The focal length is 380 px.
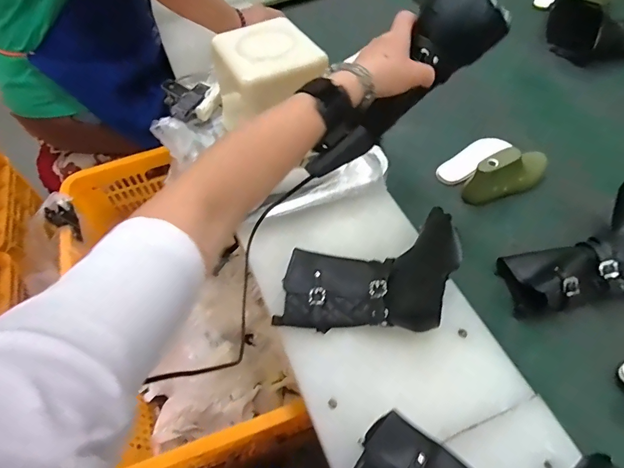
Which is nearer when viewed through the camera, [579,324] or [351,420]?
[351,420]

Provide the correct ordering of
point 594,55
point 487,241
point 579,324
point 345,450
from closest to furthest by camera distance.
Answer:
point 345,450
point 579,324
point 487,241
point 594,55

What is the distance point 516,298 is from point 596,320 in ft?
0.328

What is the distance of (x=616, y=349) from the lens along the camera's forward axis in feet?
1.717

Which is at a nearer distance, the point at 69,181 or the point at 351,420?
the point at 351,420

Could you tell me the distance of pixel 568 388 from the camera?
50.3 centimetres

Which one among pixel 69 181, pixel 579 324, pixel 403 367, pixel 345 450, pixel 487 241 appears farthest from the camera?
pixel 69 181

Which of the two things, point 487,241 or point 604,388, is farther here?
point 487,241

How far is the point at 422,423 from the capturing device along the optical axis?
1.416ft

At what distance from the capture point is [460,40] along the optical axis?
436mm

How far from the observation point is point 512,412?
44.2cm

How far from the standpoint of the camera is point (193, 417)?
2.452 ft

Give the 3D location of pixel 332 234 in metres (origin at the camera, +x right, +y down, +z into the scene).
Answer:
(0.030, 0.001, 0.608)

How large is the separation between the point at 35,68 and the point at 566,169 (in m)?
0.976

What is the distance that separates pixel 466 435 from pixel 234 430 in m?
0.292

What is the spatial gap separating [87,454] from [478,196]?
62.3 centimetres

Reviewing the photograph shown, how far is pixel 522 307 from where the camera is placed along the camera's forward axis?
54.0cm

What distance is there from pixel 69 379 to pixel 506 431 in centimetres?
44.5

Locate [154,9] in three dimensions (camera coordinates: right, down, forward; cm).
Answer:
(-36.9, -52.4, 86.1)

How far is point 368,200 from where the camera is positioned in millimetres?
586

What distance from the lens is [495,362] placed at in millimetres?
473

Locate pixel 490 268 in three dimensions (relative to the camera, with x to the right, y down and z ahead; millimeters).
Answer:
(260, 51, 585)

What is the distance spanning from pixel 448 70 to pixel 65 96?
712mm
